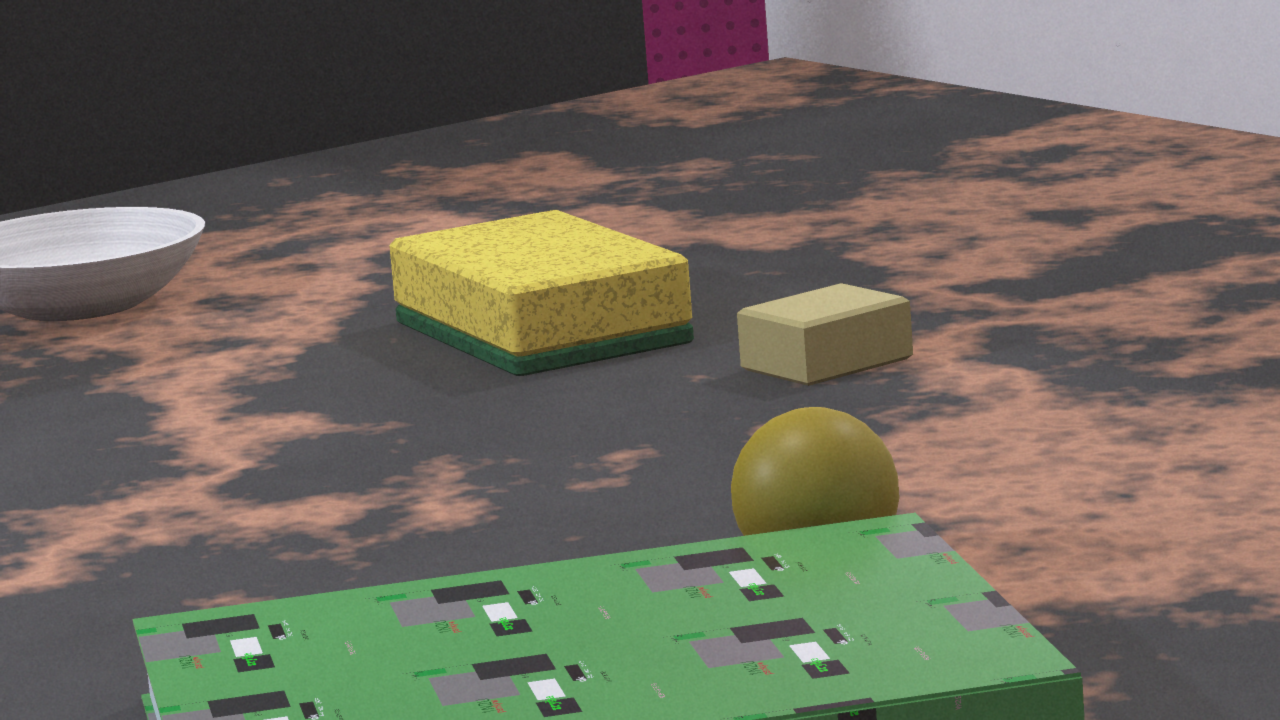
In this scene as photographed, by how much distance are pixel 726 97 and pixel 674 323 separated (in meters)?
0.425

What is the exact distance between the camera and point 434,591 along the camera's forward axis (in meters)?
0.957

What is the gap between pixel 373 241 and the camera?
1445 millimetres

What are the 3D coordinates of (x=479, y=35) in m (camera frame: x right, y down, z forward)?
(-0.074, -0.149, 1.823)

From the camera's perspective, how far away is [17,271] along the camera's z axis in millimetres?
1332

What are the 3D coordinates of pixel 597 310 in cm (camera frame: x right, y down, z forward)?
(-1.3, -1.5, 124.2)

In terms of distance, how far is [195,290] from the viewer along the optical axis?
1.389 meters

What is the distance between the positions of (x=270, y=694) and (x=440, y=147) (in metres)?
0.737

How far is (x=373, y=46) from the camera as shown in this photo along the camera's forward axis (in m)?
1.791

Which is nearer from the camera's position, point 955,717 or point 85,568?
point 955,717

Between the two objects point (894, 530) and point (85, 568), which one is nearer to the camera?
point (894, 530)

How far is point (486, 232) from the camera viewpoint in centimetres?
130.9

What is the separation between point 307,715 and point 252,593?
0.537 ft

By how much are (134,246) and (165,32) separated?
340 millimetres

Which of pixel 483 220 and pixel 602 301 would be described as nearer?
pixel 602 301

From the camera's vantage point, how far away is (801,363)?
1.195 metres

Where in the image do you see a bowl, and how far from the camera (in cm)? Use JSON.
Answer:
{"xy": [97, 278], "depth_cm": 133.6}

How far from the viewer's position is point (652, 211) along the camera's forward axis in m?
1.458

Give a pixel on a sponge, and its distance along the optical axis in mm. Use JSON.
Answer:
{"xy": [541, 292], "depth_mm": 1232}
